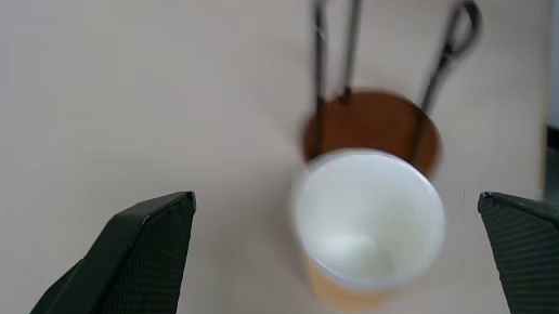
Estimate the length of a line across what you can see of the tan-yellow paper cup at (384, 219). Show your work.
Physical size ≈ 7.1 cm
Edges: (301, 245), (440, 203)
Size in the image = √((440 − 301)² + (245 − 203)²) = 145 px
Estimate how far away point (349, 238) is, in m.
0.279
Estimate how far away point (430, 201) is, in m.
0.213
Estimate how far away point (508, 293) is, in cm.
9.2
